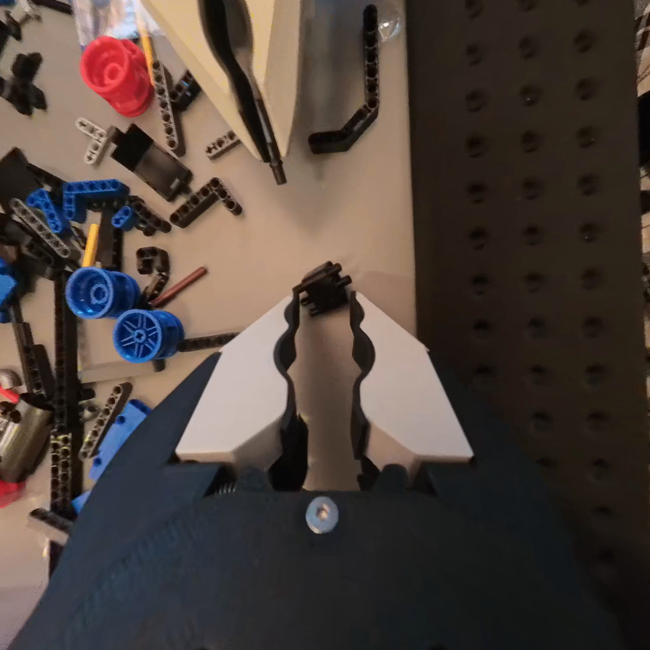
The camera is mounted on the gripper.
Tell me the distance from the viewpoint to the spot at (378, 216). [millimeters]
The camera is 156 millimeters from the spot at (378, 216).
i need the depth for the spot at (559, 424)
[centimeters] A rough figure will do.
I'd estimate 13 centimeters.
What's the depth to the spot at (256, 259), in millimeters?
The spot at (256, 259) sits about 166 millimeters away.
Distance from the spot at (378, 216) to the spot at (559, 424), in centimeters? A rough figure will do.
It's about 14 centimeters.
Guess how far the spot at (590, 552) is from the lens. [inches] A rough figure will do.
Its depth is about 5 inches.
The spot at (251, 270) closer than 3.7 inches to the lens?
no
